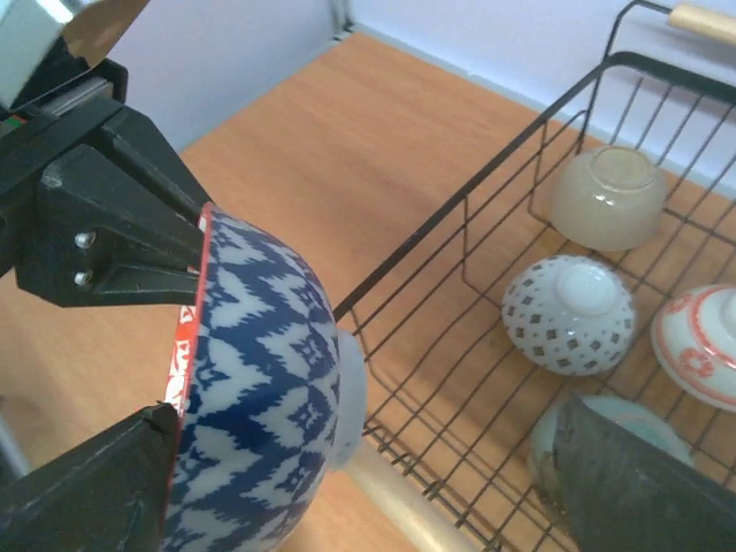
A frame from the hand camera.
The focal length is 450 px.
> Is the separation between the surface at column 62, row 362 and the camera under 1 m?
yes
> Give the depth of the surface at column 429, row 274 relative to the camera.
490 mm
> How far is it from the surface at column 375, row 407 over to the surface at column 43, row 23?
372 mm
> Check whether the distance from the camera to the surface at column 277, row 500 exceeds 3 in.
yes
